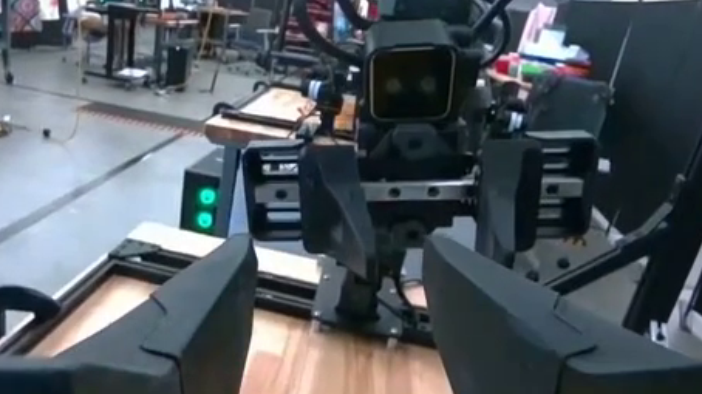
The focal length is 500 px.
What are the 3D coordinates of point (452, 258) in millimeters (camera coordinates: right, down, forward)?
(18, 11, 93)

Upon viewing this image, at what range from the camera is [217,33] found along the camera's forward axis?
5565 millimetres

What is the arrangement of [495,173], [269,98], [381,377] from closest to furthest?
[495,173]
[381,377]
[269,98]

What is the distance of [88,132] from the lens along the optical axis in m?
3.944

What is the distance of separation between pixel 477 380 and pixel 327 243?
17.8 cm

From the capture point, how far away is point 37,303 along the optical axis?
0.569m

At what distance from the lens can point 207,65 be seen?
596.5cm

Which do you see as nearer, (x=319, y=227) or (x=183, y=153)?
(x=319, y=227)

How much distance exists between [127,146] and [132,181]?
76.1cm

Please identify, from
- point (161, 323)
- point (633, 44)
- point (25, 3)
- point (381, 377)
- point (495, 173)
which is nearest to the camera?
point (161, 323)

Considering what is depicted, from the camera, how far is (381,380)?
0.632 metres

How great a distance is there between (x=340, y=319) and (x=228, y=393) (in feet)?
2.105

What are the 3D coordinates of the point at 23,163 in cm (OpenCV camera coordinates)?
(-220.3, -22.5, 314.2)

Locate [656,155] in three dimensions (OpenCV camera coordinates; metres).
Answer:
(1.813, -0.254, 3.161)

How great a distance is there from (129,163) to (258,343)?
3.248 m

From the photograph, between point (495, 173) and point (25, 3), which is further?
point (25, 3)

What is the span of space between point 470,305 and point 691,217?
26.24 inches

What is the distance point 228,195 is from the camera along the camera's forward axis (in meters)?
1.889

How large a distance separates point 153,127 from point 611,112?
3720mm

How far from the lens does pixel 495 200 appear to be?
0.231 m

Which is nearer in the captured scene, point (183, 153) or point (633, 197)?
point (633, 197)

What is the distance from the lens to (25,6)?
505.1 cm

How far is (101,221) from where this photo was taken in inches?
102.76
